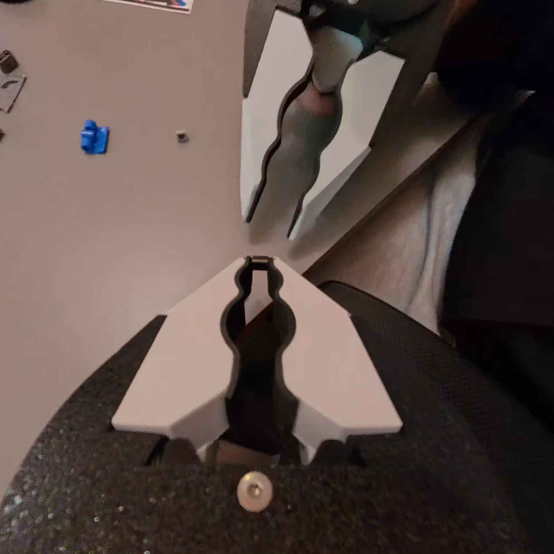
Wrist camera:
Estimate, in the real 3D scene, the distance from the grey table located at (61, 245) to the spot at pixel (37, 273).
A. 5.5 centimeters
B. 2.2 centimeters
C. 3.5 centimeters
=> B
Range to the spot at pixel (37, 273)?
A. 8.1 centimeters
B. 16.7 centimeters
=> B
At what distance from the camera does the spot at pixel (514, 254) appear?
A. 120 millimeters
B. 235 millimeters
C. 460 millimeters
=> B
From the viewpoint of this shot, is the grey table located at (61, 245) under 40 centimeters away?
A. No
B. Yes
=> B
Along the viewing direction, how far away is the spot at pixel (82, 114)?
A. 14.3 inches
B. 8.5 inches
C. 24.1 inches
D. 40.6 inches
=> B
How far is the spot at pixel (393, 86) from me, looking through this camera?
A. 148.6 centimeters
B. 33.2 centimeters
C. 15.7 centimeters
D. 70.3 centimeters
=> C
